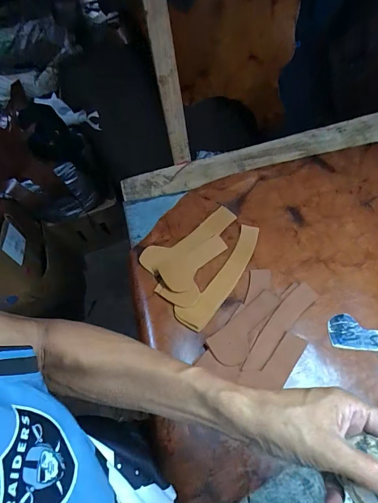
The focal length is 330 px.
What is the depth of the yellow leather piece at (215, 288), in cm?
55.7
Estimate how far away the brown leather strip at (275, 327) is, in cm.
50.0
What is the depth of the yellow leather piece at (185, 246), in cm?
59.5
